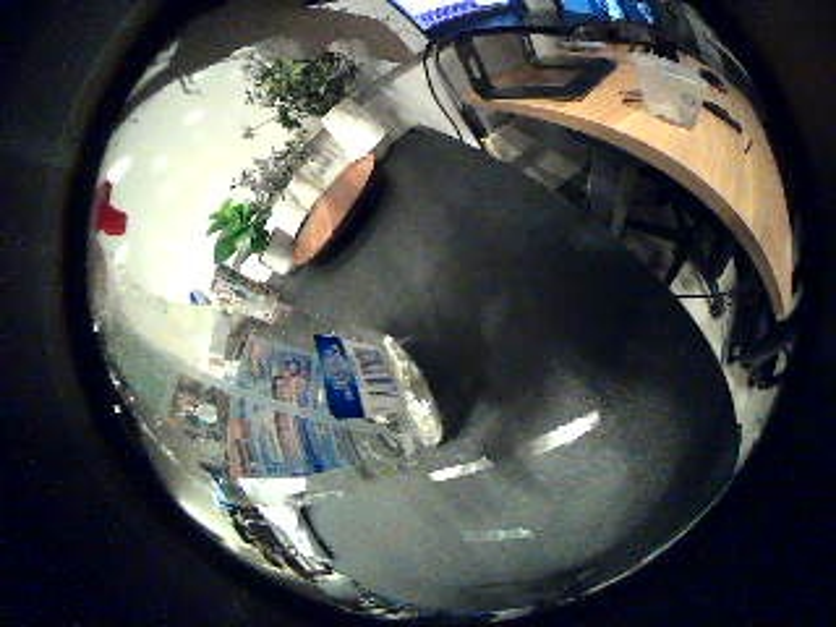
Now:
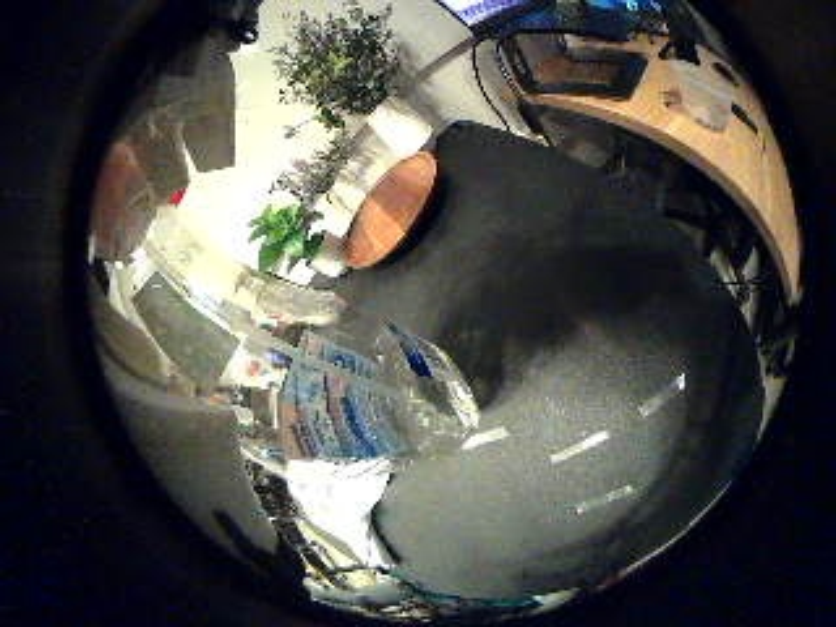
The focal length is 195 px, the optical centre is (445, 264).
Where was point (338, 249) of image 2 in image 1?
[288, 246]
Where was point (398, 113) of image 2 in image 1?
[353, 116]
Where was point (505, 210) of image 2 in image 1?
[423, 210]
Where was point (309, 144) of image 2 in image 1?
[268, 144]
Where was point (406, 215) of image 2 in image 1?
[338, 214]
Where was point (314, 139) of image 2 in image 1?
[273, 139]
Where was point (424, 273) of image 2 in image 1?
[348, 270]
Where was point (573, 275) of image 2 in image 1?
[467, 274]
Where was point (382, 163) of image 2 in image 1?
[338, 163]
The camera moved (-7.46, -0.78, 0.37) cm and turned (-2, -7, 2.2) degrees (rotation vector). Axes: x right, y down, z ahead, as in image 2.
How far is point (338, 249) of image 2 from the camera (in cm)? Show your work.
Same point in image 1: (288, 246)
Lens distortion: too large to triangulate
Depth by eye ≈ 39.6 cm
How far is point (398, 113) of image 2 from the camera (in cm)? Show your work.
Same point in image 1: (353, 116)
Lens distortion: too large to triangulate
Depth by eye ≈ 32.1 cm
